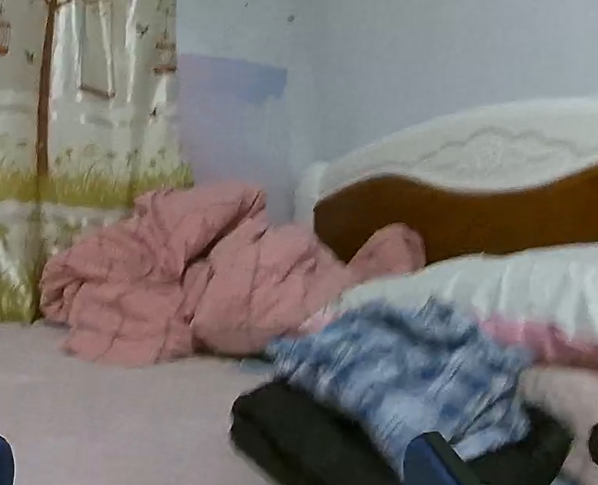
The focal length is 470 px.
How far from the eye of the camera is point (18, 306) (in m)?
1.040

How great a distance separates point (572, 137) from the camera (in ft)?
2.721

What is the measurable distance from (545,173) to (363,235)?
54.3 centimetres

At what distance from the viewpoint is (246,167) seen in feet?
4.844

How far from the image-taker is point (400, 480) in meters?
0.332

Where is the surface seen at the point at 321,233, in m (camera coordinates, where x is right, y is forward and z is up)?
(0.068, 1.433, 0.028)

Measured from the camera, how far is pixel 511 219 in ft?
3.013

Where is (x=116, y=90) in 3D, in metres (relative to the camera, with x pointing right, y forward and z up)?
(-0.509, 1.236, 0.456)

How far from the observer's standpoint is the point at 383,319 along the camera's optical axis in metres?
0.493

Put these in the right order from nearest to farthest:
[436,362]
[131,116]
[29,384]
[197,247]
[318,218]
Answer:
1. [436,362]
2. [29,384]
3. [197,247]
4. [131,116]
5. [318,218]

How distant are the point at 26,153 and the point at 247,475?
101.8cm

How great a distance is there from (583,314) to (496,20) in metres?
0.874

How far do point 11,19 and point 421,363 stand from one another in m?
1.273

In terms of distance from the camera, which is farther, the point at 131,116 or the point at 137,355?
the point at 131,116

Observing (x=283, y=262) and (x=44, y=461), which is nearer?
(x=44, y=461)

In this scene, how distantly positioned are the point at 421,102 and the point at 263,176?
0.566 m

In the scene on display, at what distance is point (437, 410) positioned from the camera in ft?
1.165

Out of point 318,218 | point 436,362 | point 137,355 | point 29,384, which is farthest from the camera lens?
point 318,218

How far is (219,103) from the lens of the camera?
1440 millimetres

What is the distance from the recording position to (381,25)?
1.333 m

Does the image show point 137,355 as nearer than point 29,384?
No

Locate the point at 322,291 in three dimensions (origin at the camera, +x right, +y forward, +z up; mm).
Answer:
(45, 869, -91)

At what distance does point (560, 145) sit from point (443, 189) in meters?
0.314
